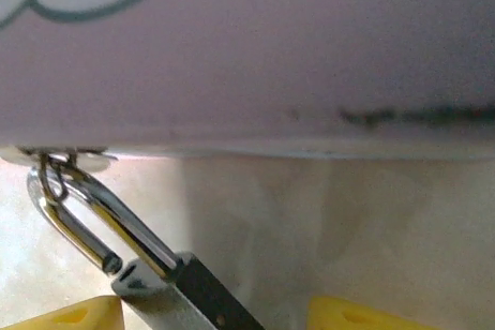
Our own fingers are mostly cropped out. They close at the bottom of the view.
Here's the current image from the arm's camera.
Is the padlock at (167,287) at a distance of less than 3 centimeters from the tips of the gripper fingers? yes
